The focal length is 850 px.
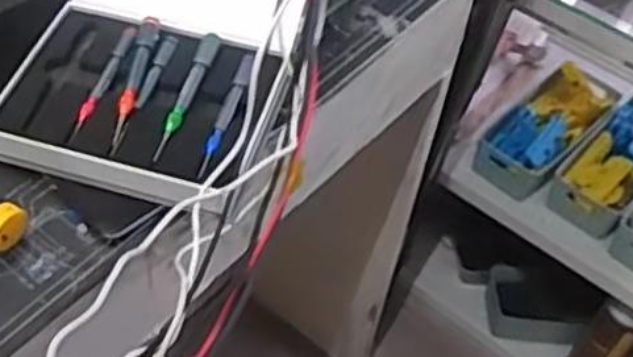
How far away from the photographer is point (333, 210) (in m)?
1.28

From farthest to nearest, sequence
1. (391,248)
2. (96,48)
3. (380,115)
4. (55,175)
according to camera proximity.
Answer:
(391,248) → (380,115) → (96,48) → (55,175)

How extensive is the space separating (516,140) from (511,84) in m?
0.18

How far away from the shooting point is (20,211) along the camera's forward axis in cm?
53.6

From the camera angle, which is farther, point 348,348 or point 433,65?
point 348,348

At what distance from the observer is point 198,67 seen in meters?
0.61

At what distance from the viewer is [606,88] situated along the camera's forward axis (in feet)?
4.21

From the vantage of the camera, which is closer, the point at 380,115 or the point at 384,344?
the point at 380,115

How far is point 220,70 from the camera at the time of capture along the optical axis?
2.035ft

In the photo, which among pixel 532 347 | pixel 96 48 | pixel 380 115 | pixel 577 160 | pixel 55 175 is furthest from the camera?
pixel 532 347

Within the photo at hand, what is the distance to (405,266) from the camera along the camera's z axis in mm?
1443

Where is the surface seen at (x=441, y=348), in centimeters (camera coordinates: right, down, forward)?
(19.6, 27.0, 138.3)

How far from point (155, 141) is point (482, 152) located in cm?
71.7

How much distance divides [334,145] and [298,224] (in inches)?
21.76

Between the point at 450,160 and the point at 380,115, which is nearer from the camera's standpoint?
the point at 380,115

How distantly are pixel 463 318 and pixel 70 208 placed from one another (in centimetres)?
94.5

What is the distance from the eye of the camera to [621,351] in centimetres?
125.5

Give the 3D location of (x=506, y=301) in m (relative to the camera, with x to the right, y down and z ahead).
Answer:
(0.295, 0.193, 1.382)

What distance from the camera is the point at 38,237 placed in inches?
21.75

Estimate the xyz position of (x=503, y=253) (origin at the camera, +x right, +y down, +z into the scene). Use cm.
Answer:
(29.3, 11.9, 139.1)

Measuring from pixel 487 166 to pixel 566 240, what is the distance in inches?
5.62

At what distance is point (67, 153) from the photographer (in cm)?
56.3

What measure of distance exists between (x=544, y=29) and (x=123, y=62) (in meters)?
0.96
